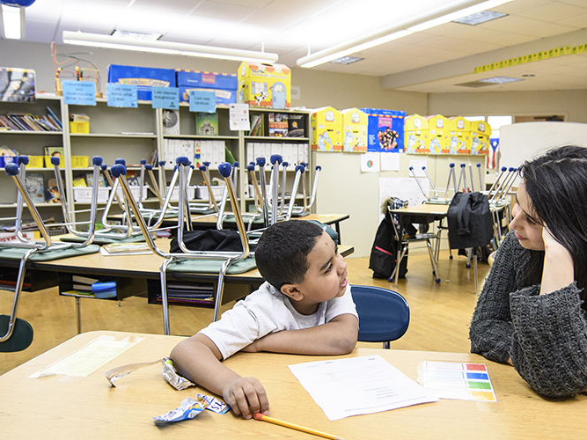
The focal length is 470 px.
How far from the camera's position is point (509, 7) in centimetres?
505

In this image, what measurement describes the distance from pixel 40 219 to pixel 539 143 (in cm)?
572

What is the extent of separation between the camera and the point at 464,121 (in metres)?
6.12

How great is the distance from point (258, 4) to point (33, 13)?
2601 mm

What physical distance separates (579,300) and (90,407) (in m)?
0.85

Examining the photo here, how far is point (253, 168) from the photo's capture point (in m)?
2.26

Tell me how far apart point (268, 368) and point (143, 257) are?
3.94 feet

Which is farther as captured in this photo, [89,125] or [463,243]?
[89,125]

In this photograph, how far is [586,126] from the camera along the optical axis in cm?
546

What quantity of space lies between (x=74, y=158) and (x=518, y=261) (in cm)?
452

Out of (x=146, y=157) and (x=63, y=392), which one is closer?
(x=63, y=392)

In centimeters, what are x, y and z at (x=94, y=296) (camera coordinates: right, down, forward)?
(-78, 30, 182)

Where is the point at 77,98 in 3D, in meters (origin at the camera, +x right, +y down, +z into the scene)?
(-2.08, -1.17, 4.47)

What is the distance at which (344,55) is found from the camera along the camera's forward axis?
676cm

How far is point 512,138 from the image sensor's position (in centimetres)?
612

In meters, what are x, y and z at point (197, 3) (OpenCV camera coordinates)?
(-1.05, -2.37, 5.11)

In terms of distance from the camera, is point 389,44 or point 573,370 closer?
point 573,370

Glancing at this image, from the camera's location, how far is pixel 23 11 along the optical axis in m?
4.37

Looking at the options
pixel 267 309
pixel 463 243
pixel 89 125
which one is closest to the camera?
pixel 267 309

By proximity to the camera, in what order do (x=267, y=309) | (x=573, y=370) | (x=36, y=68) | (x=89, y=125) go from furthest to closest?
(x=36, y=68) → (x=89, y=125) → (x=267, y=309) → (x=573, y=370)

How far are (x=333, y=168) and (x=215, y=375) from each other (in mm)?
4764

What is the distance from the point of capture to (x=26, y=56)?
648 cm

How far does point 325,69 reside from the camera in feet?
28.0
